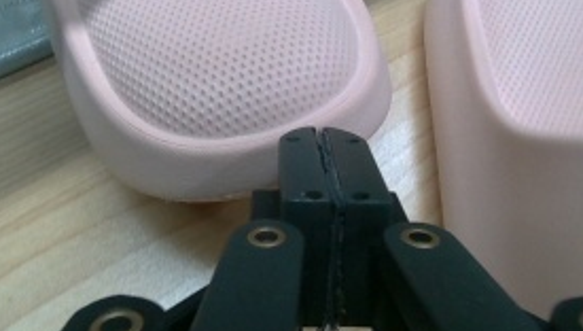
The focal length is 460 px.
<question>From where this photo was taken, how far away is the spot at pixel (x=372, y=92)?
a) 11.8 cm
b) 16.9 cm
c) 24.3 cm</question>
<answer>a</answer>
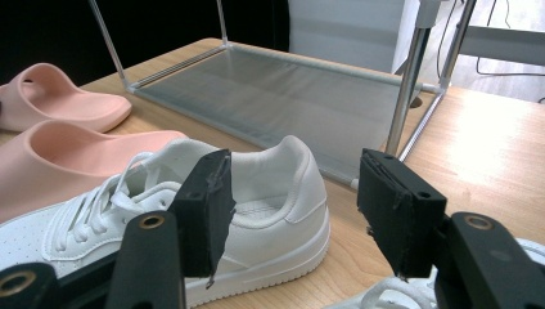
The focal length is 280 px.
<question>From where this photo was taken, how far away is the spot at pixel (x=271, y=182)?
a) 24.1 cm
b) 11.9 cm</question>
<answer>a</answer>
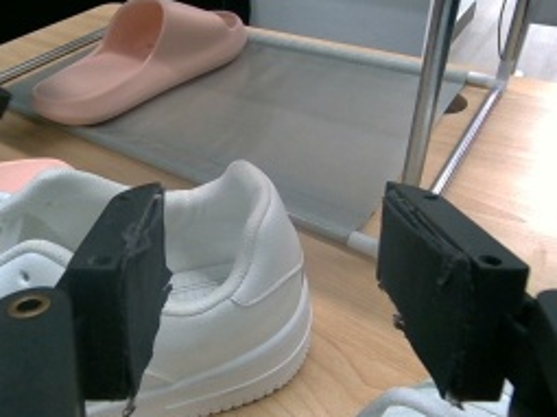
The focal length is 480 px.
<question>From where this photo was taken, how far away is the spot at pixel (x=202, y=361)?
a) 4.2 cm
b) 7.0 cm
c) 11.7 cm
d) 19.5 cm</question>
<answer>d</answer>
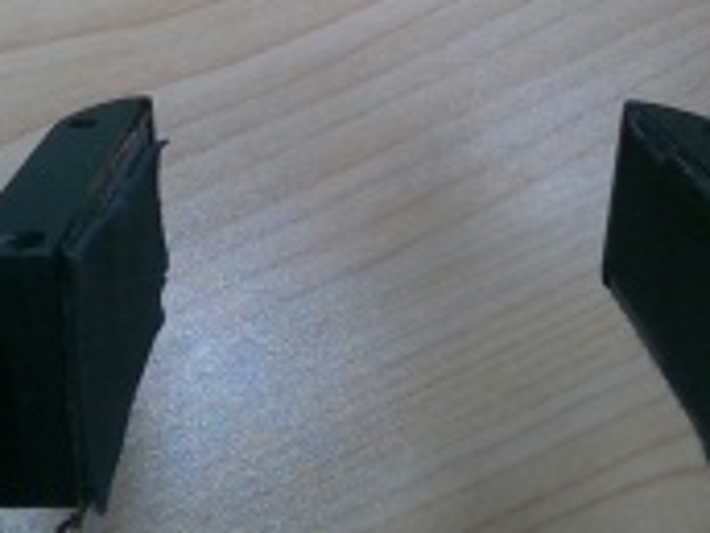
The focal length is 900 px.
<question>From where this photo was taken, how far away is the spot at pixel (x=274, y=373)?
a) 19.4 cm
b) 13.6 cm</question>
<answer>b</answer>
